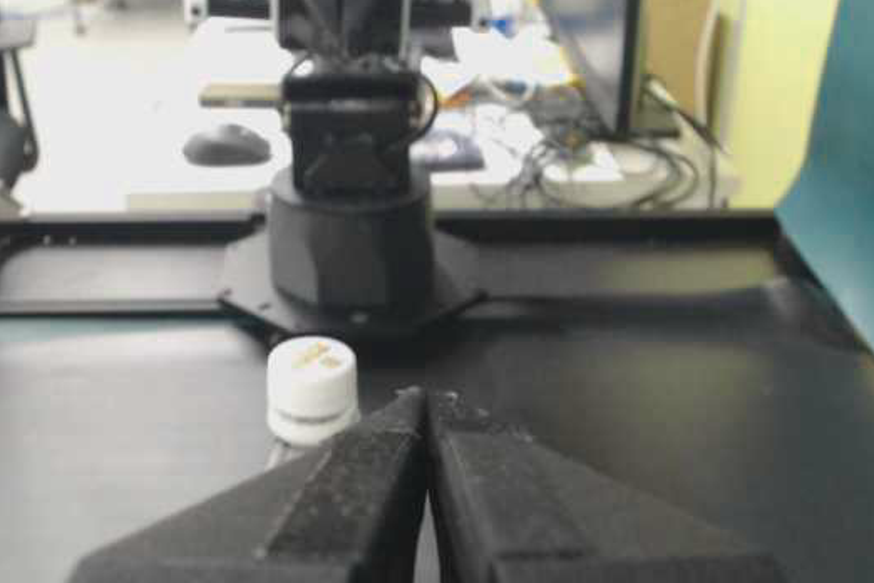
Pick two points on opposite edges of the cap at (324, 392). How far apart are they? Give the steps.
Actual span ≈ 3.2 cm
Edges: (267, 394), (357, 391)
Span in the image = √((357 − 267)² + (394 − 391)²) = 90 px
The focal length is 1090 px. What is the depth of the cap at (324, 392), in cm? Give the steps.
Depth = focal length × actual span ÷ span in the image = 1090 × 3.2 ÷ 90 = 38.8 cm
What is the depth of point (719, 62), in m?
2.34
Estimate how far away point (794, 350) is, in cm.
82.5
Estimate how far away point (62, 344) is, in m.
0.83
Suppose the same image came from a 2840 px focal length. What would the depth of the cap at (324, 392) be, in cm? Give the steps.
Depth = focal length × actual span ÷ span in the image = 2840 × 3.2 ÷ 90 = 101.0 cm
